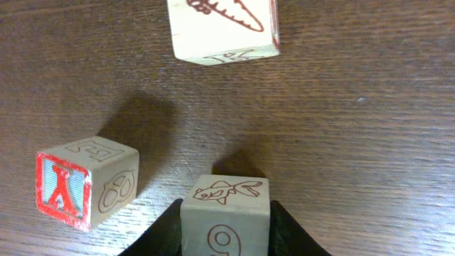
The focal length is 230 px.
Distance of the pale block at (225, 209) from the gripper fingertips? Answer in centimetres. Number only. -> 1.9
